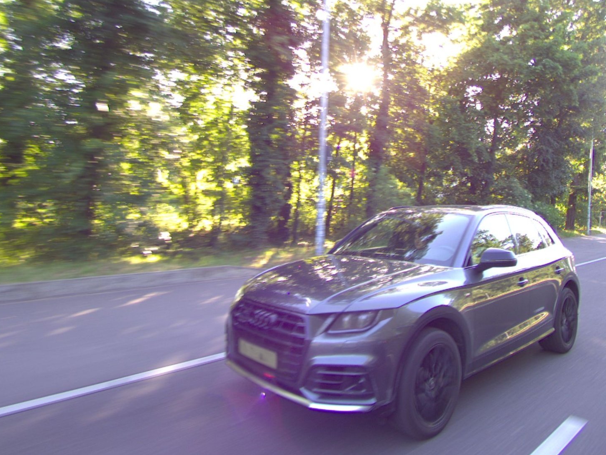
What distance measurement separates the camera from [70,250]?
30.5ft

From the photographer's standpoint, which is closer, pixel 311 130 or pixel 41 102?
pixel 41 102

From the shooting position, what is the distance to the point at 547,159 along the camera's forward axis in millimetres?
25980

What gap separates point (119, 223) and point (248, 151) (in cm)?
572

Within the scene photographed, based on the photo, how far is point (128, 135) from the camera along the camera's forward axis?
35.9 feet

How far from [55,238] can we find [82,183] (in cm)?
148

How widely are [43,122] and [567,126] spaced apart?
28.3 m

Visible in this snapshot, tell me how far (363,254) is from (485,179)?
23212 mm

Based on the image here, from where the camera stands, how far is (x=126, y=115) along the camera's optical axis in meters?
9.57

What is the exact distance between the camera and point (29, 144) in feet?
32.3

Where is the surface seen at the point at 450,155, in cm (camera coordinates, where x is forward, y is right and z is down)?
(2146, 774, -363)

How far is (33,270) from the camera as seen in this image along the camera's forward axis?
841 centimetres

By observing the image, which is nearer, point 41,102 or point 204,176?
point 41,102

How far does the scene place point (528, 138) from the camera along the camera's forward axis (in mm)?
27100

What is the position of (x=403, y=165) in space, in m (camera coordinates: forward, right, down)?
(20.75, 5.10, -3.03)

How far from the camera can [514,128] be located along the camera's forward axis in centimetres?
2727

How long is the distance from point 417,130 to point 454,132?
186 centimetres

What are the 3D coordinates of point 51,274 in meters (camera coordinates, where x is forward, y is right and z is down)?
(8.10, -4.81, 0.87)

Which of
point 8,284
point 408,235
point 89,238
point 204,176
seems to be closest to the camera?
point 408,235

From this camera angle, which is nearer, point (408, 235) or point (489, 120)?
point (408, 235)

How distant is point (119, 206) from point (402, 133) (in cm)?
1402

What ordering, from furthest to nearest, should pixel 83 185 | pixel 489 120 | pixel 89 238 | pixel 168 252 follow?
pixel 489 120 → pixel 168 252 → pixel 89 238 → pixel 83 185

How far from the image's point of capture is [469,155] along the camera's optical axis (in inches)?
889
